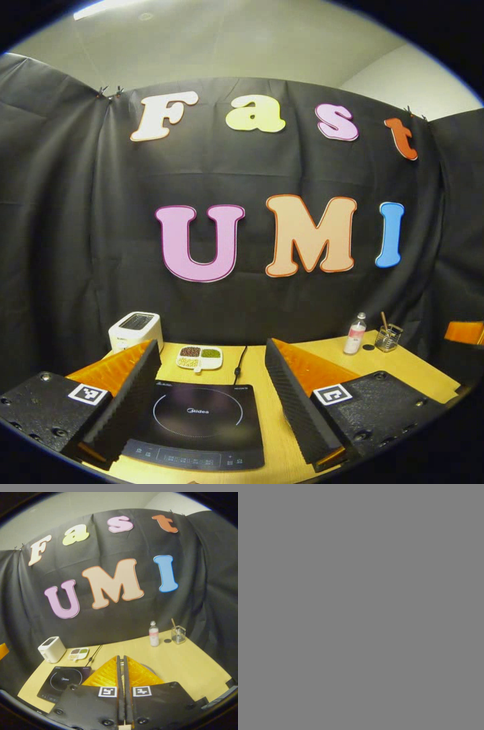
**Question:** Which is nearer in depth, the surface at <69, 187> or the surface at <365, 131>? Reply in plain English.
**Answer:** Of the surface at <69, 187> and the surface at <365, 131>, the camera is closer to the surface at <69, 187>.

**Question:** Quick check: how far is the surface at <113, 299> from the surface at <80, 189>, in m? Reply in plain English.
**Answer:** Measured in 3D, the distance from the surface at <113, 299> to the surface at <80, 189> is 0.487 meters.

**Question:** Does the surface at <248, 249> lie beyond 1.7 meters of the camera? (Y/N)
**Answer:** N

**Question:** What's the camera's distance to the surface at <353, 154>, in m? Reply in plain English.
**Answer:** Along the camera's viewing axis, the surface at <353, 154> is 0.702 meters out.

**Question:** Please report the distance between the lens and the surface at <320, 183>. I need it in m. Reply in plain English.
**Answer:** Seen from the camera, the surface at <320, 183> lies at a depth of 0.694 meters.

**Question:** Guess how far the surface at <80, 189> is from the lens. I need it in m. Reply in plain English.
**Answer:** The image puts the surface at <80, 189> at a depth of 0.601 meters.

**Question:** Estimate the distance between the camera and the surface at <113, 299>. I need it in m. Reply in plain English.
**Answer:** The surface at <113, 299> sits 0.654 meters from the camera.

